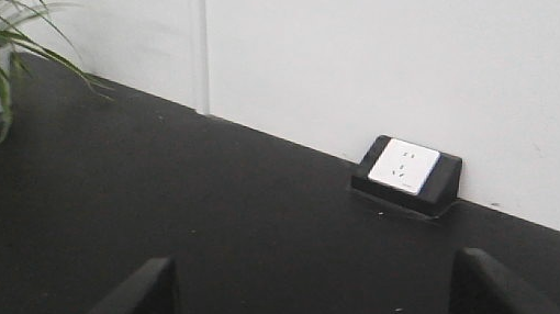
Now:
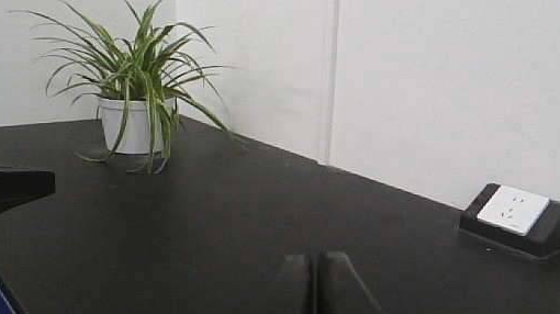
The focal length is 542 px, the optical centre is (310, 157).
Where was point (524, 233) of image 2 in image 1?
[415, 192]
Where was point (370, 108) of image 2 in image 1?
[248, 50]
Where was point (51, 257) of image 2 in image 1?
out of view
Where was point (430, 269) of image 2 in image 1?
[322, 250]
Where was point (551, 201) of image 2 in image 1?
[442, 154]
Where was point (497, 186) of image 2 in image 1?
[388, 138]
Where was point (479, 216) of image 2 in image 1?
[370, 176]
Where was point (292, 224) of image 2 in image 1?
[166, 205]
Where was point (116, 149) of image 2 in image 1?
out of view
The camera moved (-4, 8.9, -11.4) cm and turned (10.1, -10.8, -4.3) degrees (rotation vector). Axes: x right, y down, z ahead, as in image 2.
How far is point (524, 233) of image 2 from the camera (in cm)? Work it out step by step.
Same point in image 1: (415, 192)
Lens distortion: small
With the camera's turn undone = (415, 192) rotated by (-10.1, 10.8, 4.3) degrees = (524, 308)
Shift in y = 308 - 233 = 75 px
Pixels from centre = 308 - 157 = 151 px
Depth = (focal length * move down - pixels from centre * move ahead) / shift = (542 * 8.9 - 151 * (-11.4)) / 75 = (4823.8 - (-1721.4)) / 75 = 6545.2 / 75 = 87.3 cm
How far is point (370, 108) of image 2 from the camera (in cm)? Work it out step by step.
Same point in image 1: (248, 50)
Lens distortion: small
With the camera's turn undone = (248, 50) rotated by (-10.1, 10.8, 4.3) degrees = (355, 147)
Shift in y = 147 - 108 = 39 px
Pixels from centre = 147 - 157 = -10 px
Depth = (focal length * move down - pixels from centre * move ahead) / shift = (542 * 8.9 - (-10) * (-11.4)) / 39 = (4823.8 - 114) / 39 = 4709.8 / 39 = 120.8 cm
